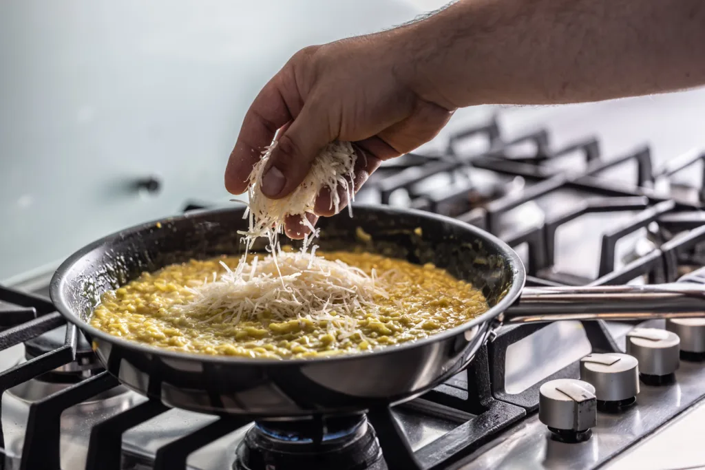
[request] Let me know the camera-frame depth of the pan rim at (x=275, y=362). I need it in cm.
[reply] 67.6 centimetres
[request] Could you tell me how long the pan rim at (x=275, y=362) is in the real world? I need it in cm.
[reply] 27.5 centimetres
